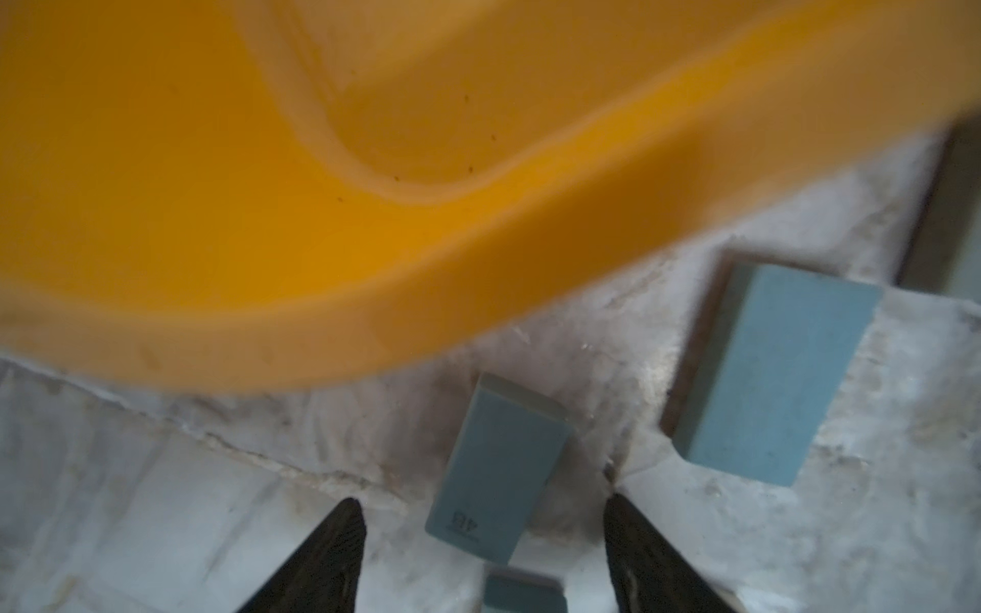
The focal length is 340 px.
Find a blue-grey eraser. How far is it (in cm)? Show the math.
Position in the image: (792, 320)
Edges: (738, 475), (810, 272)
Size in the image = sqrt((810 - 738)^2 + (475 - 272)^2) = 215 px
Physical size ≈ 4.3 cm
Depth = focal length * physical size / size in the image = 340 * 4.3 / 215 = 6.8 cm
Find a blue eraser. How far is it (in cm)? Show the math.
Position in the image: (509, 594)
Edges: (484, 594), (562, 594)
Size in the image = 562 - 484 = 78 px
Physical size ≈ 2.3 cm
Depth = focal length * physical size / size in the image = 340 * 2.3 / 78 = 10.0 cm
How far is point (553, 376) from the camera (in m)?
0.088
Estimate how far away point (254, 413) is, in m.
0.103
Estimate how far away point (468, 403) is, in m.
0.093
